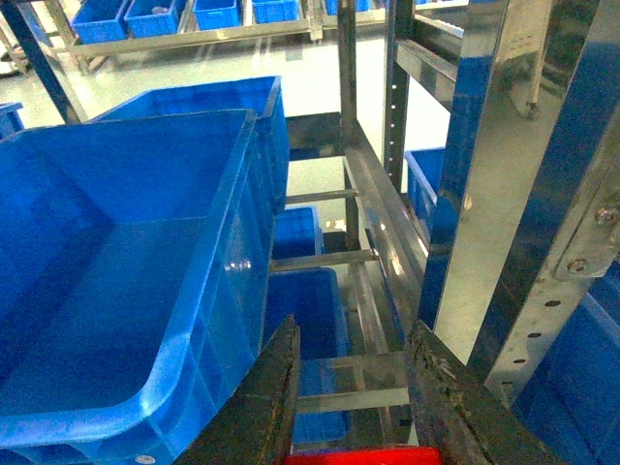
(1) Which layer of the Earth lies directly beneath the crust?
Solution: The mantle lies directly beneath the Earth's crust.
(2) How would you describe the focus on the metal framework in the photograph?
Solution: The metal framework appears reasonably sharp and clearly defined.
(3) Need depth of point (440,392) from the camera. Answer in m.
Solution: 0.076 m.
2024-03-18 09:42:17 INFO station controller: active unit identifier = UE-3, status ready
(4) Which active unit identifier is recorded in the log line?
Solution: UE-3
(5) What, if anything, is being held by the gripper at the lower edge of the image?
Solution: The gripper does not appear to be holding anything.
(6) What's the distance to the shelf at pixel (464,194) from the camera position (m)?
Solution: 0.202 m.
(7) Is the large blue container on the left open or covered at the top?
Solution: Open at the top
